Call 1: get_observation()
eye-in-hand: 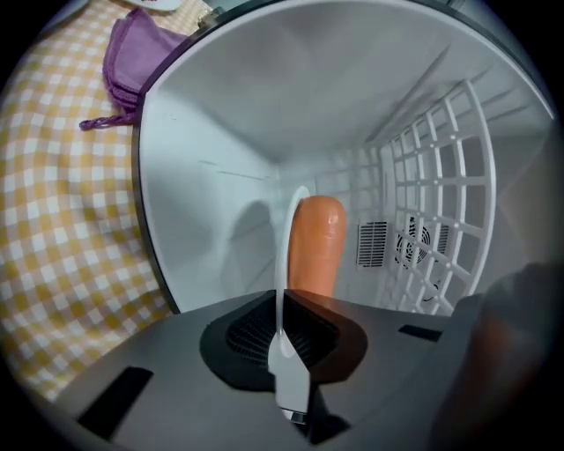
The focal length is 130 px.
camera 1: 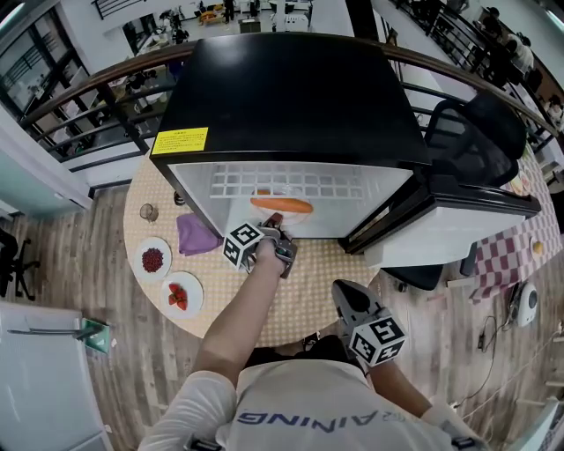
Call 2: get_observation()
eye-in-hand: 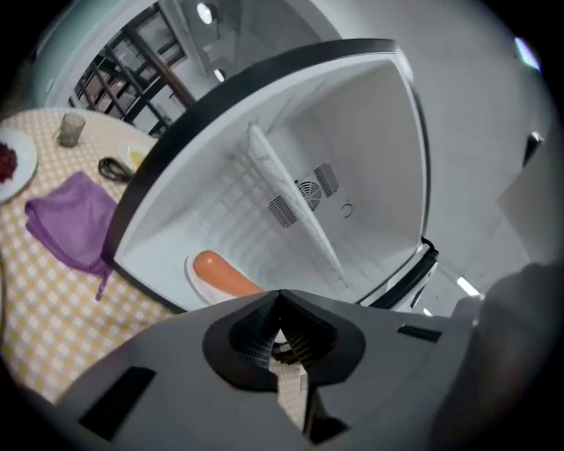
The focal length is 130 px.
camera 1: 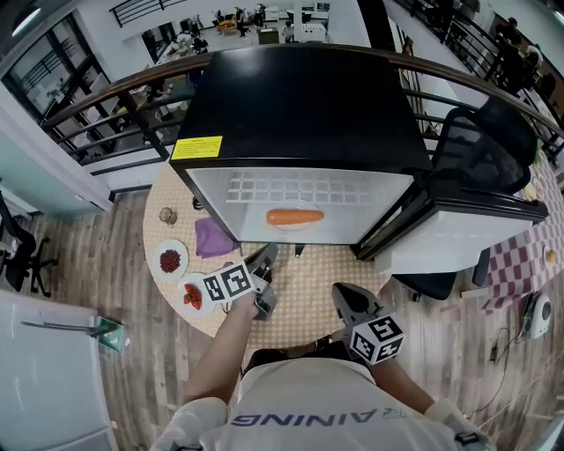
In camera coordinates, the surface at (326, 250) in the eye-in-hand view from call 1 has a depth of 0.106 m.
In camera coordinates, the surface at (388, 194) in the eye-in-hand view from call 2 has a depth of 0.235 m.
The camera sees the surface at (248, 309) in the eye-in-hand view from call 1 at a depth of 0.072 m.
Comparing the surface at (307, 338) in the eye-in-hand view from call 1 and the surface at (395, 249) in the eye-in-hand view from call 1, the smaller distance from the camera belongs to the surface at (307, 338) in the eye-in-hand view from call 1.
